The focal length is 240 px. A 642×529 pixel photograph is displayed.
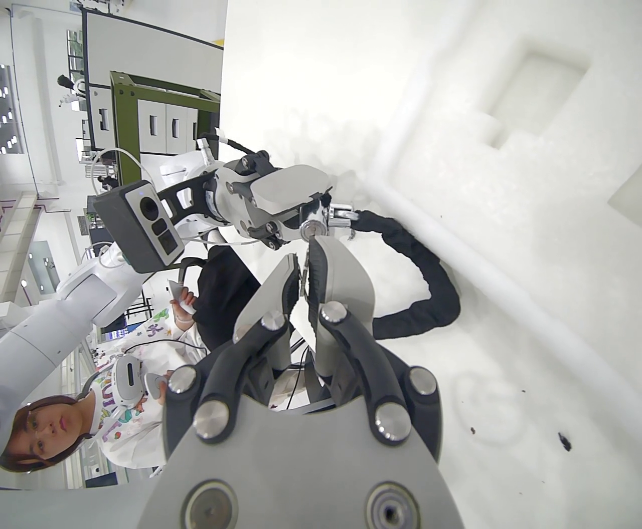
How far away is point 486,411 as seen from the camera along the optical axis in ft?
0.67

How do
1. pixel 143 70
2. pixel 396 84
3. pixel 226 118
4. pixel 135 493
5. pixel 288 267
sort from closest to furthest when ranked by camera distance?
pixel 288 267 → pixel 396 84 → pixel 135 493 → pixel 226 118 → pixel 143 70

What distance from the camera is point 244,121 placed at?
1.409 feet

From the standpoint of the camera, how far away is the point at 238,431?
55 millimetres

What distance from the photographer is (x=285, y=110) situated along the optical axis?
0.34 m

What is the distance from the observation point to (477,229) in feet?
0.51

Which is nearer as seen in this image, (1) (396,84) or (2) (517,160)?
(2) (517,160)

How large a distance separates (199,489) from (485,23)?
245mm

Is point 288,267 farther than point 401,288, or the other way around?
point 401,288

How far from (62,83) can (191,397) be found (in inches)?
237.58

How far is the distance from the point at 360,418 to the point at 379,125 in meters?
0.25

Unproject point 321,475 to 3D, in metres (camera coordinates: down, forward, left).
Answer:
(0.046, 0.047, -0.002)

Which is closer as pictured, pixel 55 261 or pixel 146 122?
pixel 146 122

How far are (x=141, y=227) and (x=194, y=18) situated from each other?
3.08m

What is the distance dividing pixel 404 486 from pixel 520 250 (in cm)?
15.3

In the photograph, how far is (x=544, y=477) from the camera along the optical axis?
17.0 cm

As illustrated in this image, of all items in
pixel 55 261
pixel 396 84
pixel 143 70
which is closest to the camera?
pixel 396 84

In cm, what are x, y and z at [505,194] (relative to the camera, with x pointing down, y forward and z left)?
(-3.8, 14.1, -11.9)

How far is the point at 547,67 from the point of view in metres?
0.12

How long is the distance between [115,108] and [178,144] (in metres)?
1.21

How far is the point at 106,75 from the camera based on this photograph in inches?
47.69

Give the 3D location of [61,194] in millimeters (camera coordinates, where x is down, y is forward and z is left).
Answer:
(-1281, 4685, 5320)

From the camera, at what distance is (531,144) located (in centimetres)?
12.7
